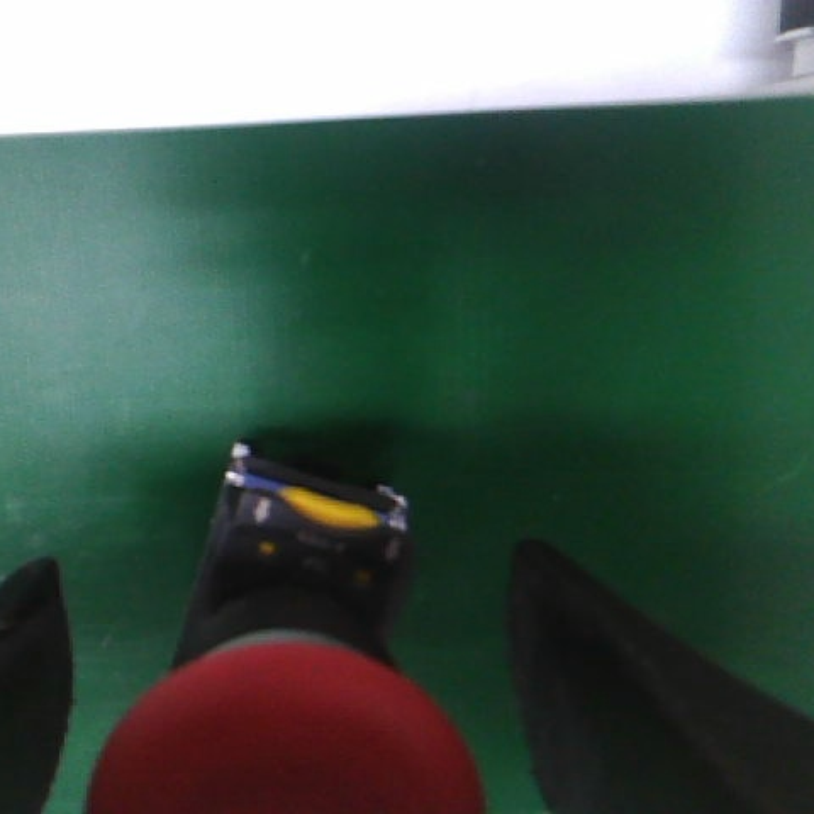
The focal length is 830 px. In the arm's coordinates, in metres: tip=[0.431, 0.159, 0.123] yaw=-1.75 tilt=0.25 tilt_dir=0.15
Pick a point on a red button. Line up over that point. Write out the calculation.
Red button: at (290, 747)
Going straight down, the gripper lands at: (296, 614)
Offset right in the image ≈ 0.002 m
Offset up in the image ≈ 0.002 m
Image right, in the arm's axes = (cos(yaw), sin(yaw)) = (cos(-1.75), sin(-1.75)) = (-0.178, -0.984)
Image up, in the arm's axes = (-sin(yaw), cos(yaw)) = (0.984, -0.178)
Move = offset right × image right + offset up × image up = 0.002 × (-0.178, -0.984) + 0.002 × (0.984, -0.178) = (0.002, -0.002) m
New position = tip + move = (0.431, 0.159) + (0.002, -0.002) = (0.433, 0.157) m
Distance to move = √(0.002² + (-0.002)²) = 0.003 m
Lined up before moving (within 0.02 m)? 0.003 < 0.02, so yes
